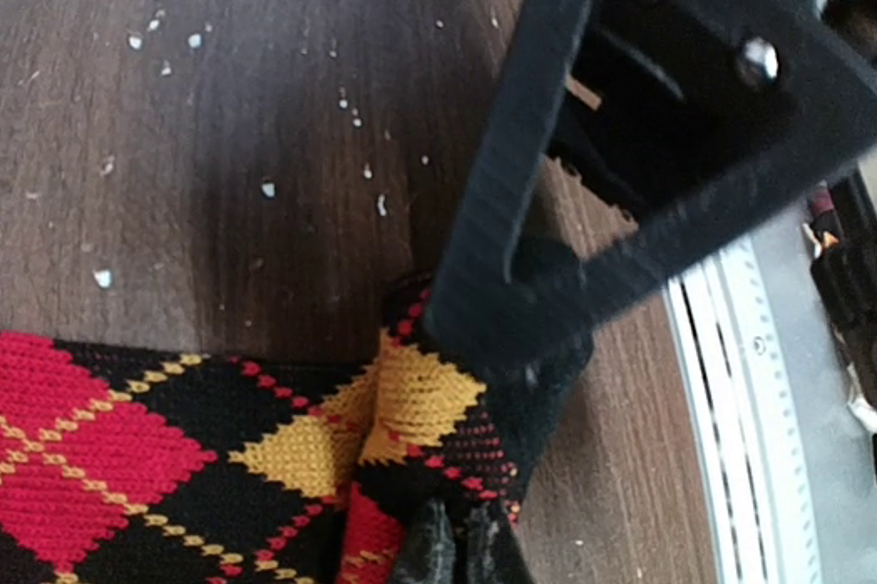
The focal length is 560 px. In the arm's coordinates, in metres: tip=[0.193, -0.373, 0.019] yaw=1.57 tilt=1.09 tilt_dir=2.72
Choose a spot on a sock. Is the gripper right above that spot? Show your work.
Sock: pixel (87, 442)
Going straight down, the gripper lands at: (400, 523)
Error right in the picture ≈ -0.063 m
Error up in the picture ≈ 0.007 m
Picture right, in the arm's axes = (cos(yaw), sin(yaw)) = (cos(1.57), sin(1.57)) = (0.001, 1.000)
Picture up, in the arm's axes = (-sin(yaw), cos(yaw)) = (-1.000, 0.001)
Move = error right × picture right + error up × picture up = -0.063 × (0.001, 1.000) + 0.007 × (-1.000, 0.001) = (-0.007, -0.063) m
Target = tip + move = (0.193, -0.373) + (-0.007, -0.063) = (0.186, -0.436) m
Distance to move = √((-0.007)² + (-0.063)²) = 0.063 m
Lined up (within 0.02 m)? 0.063 ≥ 0.02, so no
